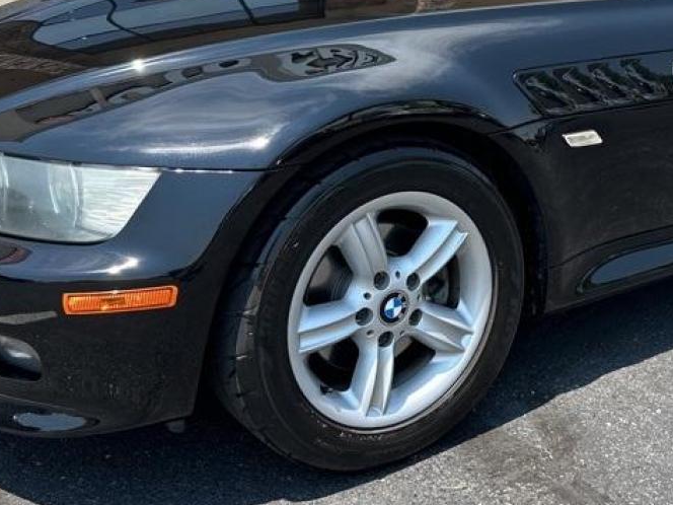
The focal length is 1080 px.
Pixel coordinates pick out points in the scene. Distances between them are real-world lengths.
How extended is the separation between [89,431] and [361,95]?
87cm

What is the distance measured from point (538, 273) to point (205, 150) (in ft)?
3.13

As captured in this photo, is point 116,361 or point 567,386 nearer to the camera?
point 116,361

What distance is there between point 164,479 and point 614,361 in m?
1.28

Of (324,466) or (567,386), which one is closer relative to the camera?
(324,466)

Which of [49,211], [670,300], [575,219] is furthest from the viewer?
[670,300]

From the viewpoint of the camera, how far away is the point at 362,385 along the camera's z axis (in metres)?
2.48

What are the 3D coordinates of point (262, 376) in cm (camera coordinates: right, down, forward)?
(-15, 25, 229)

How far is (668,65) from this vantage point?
8.85ft

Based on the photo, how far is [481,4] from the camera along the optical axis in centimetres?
264

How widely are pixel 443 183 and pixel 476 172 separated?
94 millimetres

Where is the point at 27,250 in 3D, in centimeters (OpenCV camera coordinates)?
(-59, -1, 218)

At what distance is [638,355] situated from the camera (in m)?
3.08

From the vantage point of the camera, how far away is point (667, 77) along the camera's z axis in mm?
2696

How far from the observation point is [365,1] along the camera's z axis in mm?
2697

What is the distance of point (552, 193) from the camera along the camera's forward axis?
2583 millimetres

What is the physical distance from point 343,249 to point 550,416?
2.57 ft

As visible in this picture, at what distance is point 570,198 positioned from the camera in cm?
262

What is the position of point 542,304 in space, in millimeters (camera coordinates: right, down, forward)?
(523, 134, 2731)

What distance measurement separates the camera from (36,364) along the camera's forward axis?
225 cm

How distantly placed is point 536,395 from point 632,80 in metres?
0.87

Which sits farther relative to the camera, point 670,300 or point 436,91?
point 670,300

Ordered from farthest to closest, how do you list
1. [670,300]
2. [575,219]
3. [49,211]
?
[670,300], [575,219], [49,211]
